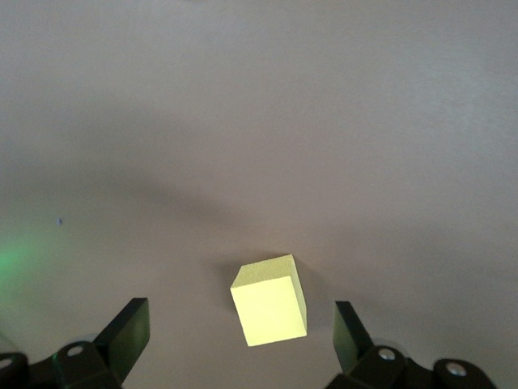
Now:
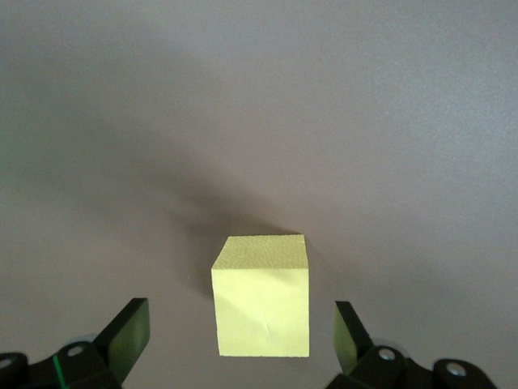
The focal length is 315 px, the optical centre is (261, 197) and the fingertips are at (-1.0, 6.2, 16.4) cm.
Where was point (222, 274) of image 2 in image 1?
[237, 290]
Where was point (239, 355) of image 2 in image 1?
[261, 343]
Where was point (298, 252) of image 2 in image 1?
[287, 267]
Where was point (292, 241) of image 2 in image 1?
[283, 259]
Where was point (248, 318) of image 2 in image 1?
[261, 317]
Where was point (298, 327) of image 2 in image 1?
[295, 317]
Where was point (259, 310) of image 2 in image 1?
[267, 310]
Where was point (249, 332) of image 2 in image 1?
[264, 326]
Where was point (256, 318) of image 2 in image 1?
[267, 316]
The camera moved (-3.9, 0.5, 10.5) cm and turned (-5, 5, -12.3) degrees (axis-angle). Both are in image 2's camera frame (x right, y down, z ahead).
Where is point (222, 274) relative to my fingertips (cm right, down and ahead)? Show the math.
In image 1: (237, 290)
Lens distortion: small
With the camera's turn undone = (237, 290) rotated by (5, -5, 12.3) degrees = (194, 252)
Parallax in x = 194 - 222 = -28 px
Pixels from centre = 194 - 261 = -67 px
Depth = (focal length · move right - pixels from centre · move ahead) / parallax = (315 · (-3.9) - (-67) · 10.5) / (-28) = (-1228.5 - (-703.5)) / (-28) = -525 / (-28) = 18.8 cm
Right of the camera = (x - centre x) · depth / focal length = (222 - 261) · 18.8 / 315 = -2.3 cm
Down from the camera = (y - centre y) · depth / focal length = (274 - 197) · 18.8 / 315 = 4.6 cm
From the fingertips = (right, down, depth) - fingertips = (-2.3, 4.6, 18.8) - (-1.0, 6.2, 16.4) = (-1.3, -1.6, 2.4) cm
Between the fingers? no
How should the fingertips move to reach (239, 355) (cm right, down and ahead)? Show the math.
In image 1: (261, 343)
Lens distortion: small
With the camera's turn undone = (261, 343) rotated by (5, -5, 12.3) degrees = (207, 306)
Parallax in y = 306 - 355 = -49 px
Pixels from centre = 306 - 197 = 109 px
Depth = (focal length · move down - pixels from centre · move ahead) / parallax = (315 · 0.5 - 109 · 10.5) / (-49) = (157.5 - 1144.5) / (-49) = -987 / (-49) = 20.1 cm
Right of the camera = (x - centre x) · depth / focal length = (239 - 261) · 20.1 / 315 = -1.4 cm
Down from the camera = (y - centre y) · depth / focal length = (355 - 197) · 20.1 / 315 = 10.1 cm
From the fingertips = (right, down, depth) - fingertips = (-1.4, 10.1, 20.1) - (-1.0, 6.2, 16.4) = (-0.4, 3.9, 3.7) cm
Between the fingers? no
